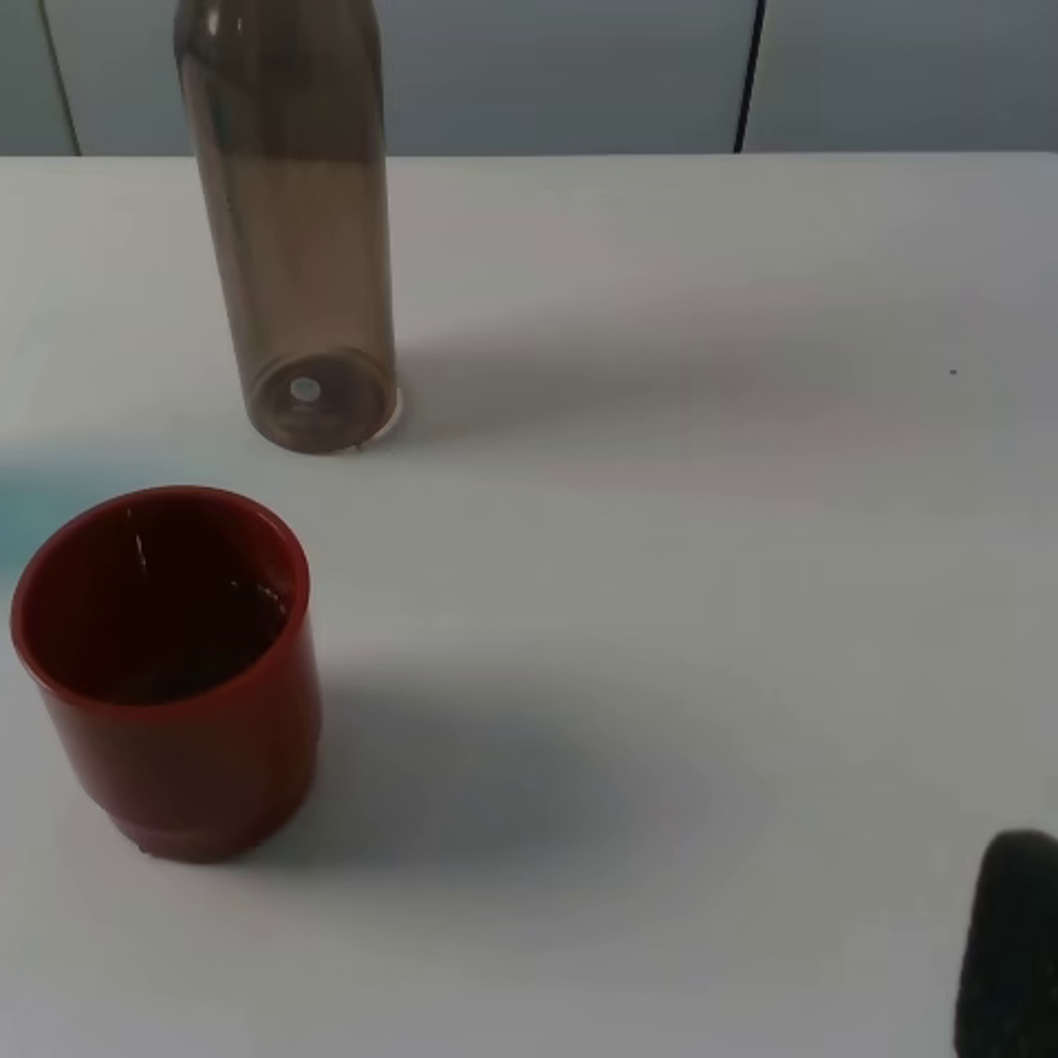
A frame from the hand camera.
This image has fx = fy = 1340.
**In the image, does the red cup seen at (159, 616) appear up or down from the bottle seen at (281, 76)?
1) up
2) down**
2

**Is the red cup seen at (159, 616) too wide for the fingers, given they open to 2 inches?
1) No
2) Yes**
2

**Assuming the camera doesn't move, which way should the red cup seen at (159, 616) be pushed sideways so it sits in the horizontal centre of the image?
1) left
2) right**
2

